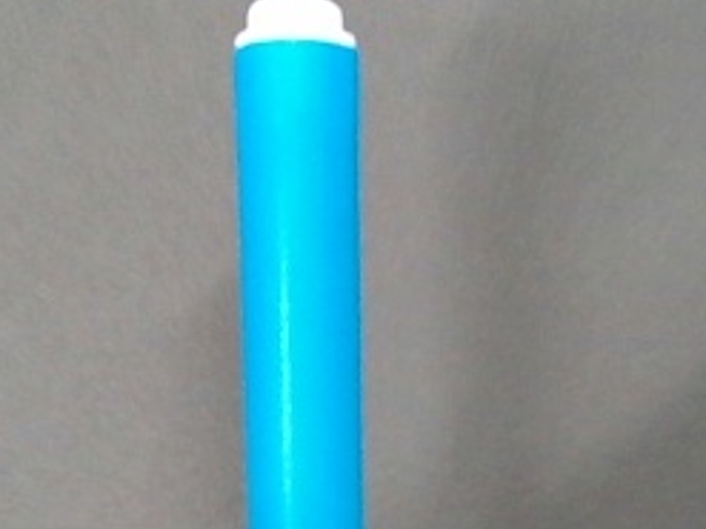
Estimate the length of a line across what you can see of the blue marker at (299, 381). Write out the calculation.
Actual size ≈ 1.4 cm
Endpoints: (244, 382), (358, 381)
Size in the image = sqrt((358 - 244)^2 + (382 - 381)^2) = 114 px
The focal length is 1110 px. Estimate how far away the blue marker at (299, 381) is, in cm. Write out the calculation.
Distance = focal length * actual size / size in the image = 1110 * 1.4 / 114 = 13.6 cm
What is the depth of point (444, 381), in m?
0.213
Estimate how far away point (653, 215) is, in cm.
20.9
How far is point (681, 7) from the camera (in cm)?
20.3
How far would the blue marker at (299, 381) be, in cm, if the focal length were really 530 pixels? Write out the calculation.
Distance = focal length * actual size / size in the image = 530 * 1.4 / 114 = 6.5 cm
